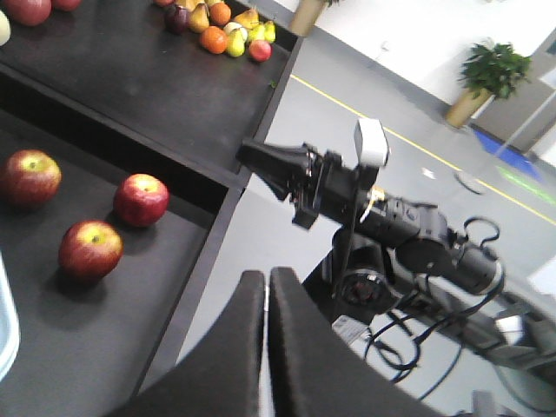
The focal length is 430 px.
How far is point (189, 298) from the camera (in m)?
0.541
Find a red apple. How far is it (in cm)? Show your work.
Position in the image: (142, 197)
Edge pixels: (122, 219), (160, 181)
Size in pixels = sqrt((160 - 122)^2 + (219 - 181)^2) = 54 px
Actual size: about 8.1 cm
Distance from the camera = focal length * actual size / size in pixels = 430 * 8.1 / 54 = 64.5 cm
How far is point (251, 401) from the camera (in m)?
0.061
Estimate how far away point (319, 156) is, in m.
0.472
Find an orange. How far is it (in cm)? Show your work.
Position in the image: (213, 38)
Edge pixels: (203, 32), (225, 47)
Size in pixels = sqrt((225 - 203)^2 + (47 - 32)^2) = 27 px
Actual size: about 8.7 cm
Distance from the camera = focal length * actual size / size in pixels = 430 * 8.7 / 27 = 138.6 cm
